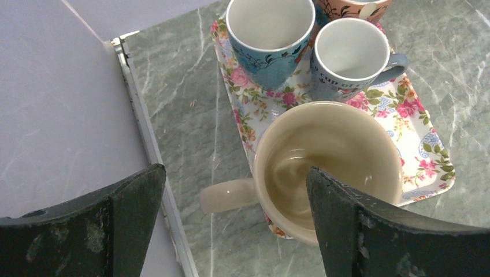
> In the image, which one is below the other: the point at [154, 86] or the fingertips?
The fingertips.
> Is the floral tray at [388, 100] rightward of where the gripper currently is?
Yep.
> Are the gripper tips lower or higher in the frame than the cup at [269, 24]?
Lower.
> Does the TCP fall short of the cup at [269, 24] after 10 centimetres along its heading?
Yep.
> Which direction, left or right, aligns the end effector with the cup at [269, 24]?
Right.
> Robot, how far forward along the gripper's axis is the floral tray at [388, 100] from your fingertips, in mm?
153 millimetres.
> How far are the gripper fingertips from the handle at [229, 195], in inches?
1.3 inches.
